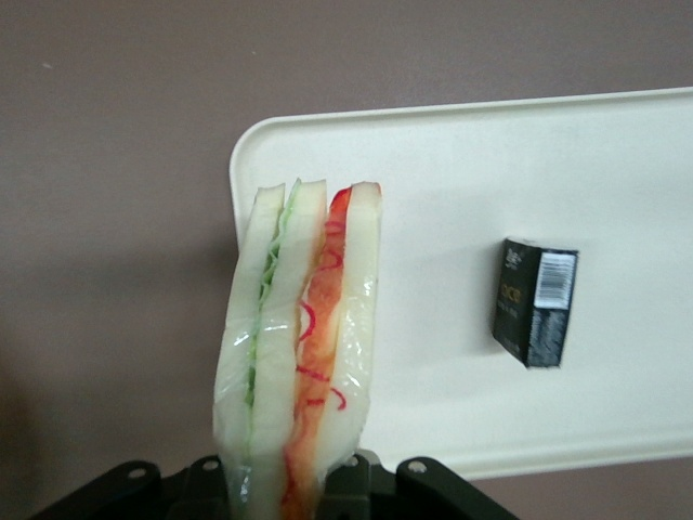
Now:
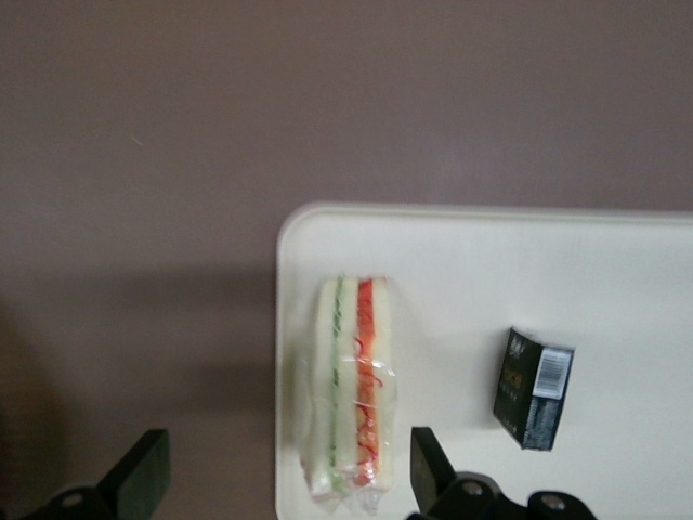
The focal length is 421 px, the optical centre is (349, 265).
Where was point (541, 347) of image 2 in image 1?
[541, 250]
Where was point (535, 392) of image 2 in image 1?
[537, 304]
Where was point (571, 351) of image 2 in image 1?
[574, 252]
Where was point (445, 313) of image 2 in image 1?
[430, 230]
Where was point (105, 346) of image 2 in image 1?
[53, 308]
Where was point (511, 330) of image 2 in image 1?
[506, 241]
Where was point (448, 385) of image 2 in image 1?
[441, 310]
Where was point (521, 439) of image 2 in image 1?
[525, 358]
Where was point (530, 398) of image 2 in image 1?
[531, 310]
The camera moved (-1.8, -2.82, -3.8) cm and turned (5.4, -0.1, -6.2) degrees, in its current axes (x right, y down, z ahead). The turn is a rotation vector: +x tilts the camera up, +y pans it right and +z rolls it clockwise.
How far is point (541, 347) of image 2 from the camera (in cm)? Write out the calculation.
In image 1: (541, 250)
Lens distortion: small
Corrected for the turn = (541, 250) rotated by (-5.4, 0.1, 6.2) degrees = (541, 311)
Shift in y = 311 − 347 = -36 px
Pixels from centre = 311 − 265 = 46 px
Depth = (focal length × move down − pixels from centre × move ahead) ÷ shift = (421 × (-2.82) − 46 × (-3.8)) ÷ (-36) = (-1187.22 − (-174.8)) ÷ (-36) = -1012.42 ÷ (-36) = 28.1 cm
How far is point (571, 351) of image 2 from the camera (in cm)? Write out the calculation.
In image 1: (574, 252)
Lens distortion: small
Corrected for the turn = (574, 252) rotated by (-5.4, 0.1, 6.2) degrees = (574, 316)
Shift in y = 316 − 351 = -35 px
Pixels from centre = 316 − 265 = 51 px
Depth = (focal length × move down − pixels from centre × move ahead) ÷ shift = (421 × (-2.82) − 51 × (-3.8)) ÷ (-35) = (-1187.22 − (-193.8)) ÷ (-35) = -993.42 ÷ (-35) = 28.4 cm
